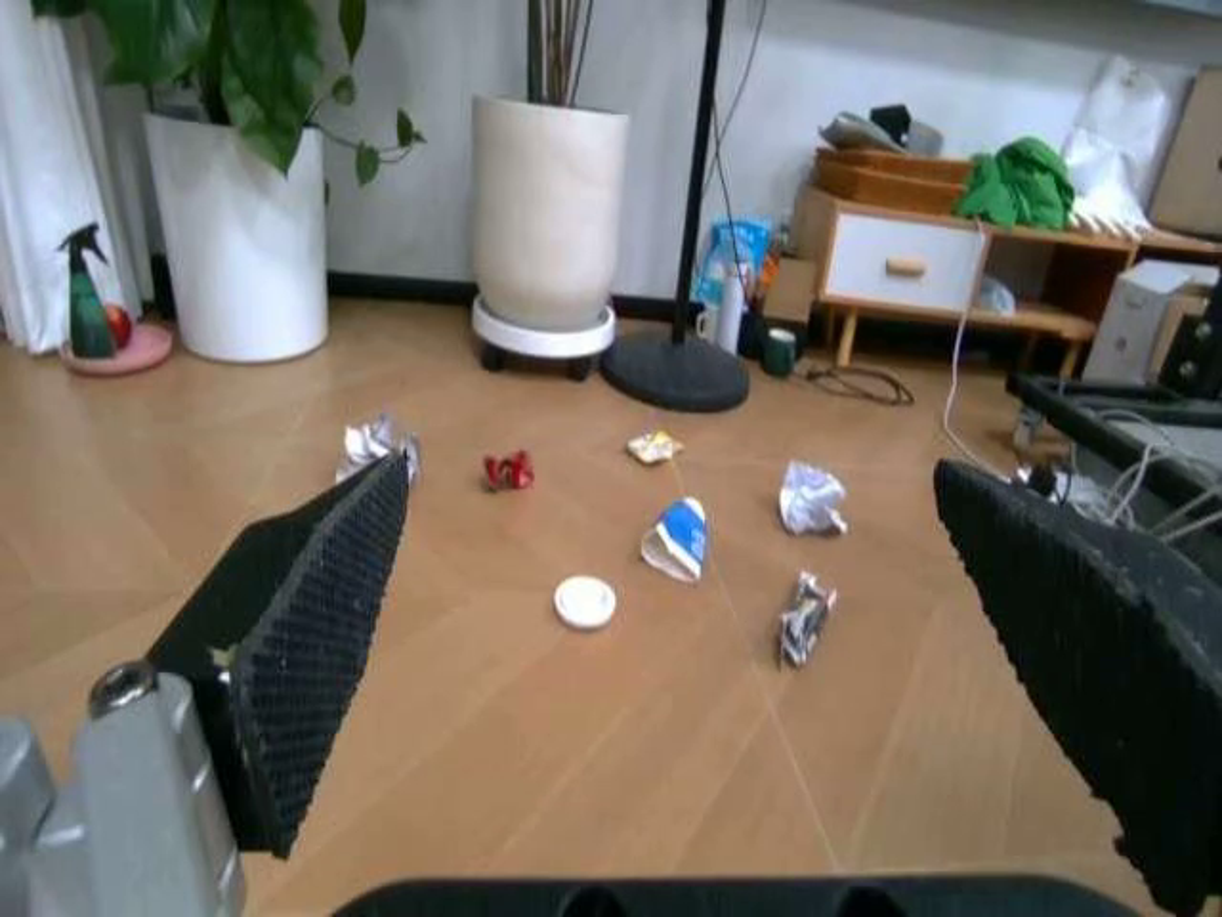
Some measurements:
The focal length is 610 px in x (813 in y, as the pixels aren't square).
Input: need width of the garbage seen at (812, 495)
Report lengths in cm. Return JSON.
Output: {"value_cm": 11.9}
Input: Depth of the garbage seen at (812, 495) from the viewer (cm)? Return JSON.
Output: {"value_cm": 117.4}
